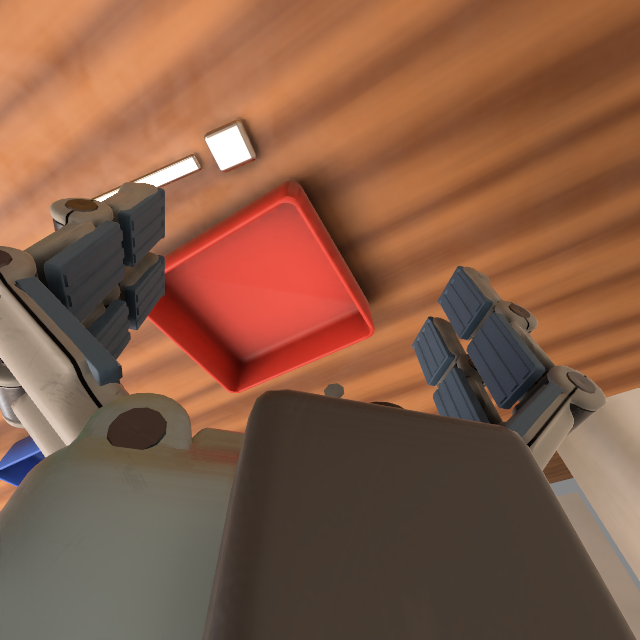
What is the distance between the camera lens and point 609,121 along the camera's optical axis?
23.9 cm

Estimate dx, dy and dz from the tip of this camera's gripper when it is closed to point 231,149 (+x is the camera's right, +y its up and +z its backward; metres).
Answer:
(-0.057, 0.102, -0.090)

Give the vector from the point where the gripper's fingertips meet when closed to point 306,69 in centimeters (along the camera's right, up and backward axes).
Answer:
(-0.4, 14.4, -7.0)

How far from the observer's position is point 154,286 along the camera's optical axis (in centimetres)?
13.6

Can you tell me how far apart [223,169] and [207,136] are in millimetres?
23

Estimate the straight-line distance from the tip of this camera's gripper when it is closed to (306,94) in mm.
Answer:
154

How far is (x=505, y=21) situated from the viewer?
20.6 centimetres

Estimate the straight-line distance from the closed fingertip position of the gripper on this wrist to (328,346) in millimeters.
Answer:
169

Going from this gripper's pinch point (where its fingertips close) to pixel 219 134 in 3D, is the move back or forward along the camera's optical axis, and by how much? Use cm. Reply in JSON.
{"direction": "forward", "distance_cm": 8.4}

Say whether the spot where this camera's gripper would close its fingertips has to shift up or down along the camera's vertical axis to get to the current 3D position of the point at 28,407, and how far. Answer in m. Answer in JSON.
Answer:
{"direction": "down", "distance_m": 0.039}

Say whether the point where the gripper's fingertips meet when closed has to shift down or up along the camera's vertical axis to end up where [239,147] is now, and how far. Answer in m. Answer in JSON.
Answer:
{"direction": "up", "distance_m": 0.103}

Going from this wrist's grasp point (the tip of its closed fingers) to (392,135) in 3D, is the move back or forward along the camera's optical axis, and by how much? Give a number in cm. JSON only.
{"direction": "forward", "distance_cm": 9.3}

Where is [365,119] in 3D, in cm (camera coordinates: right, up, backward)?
(3.2, 14.0, -23.6)

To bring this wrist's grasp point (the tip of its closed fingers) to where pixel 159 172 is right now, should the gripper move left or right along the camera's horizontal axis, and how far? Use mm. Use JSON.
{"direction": "left", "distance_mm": 114}

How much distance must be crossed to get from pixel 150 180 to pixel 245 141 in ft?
0.261

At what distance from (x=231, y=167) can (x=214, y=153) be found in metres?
0.014

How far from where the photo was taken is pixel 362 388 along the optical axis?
40.1 centimetres

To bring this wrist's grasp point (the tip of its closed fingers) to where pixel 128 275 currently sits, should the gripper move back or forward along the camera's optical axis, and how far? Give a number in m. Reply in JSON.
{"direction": "back", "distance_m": 0.026}

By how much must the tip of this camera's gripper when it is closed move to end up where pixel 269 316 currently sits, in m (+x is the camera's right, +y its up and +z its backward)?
(-0.044, -0.015, -0.181)

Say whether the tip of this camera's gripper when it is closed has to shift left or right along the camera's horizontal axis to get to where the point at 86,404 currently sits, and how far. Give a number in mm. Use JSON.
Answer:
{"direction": "left", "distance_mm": 34}
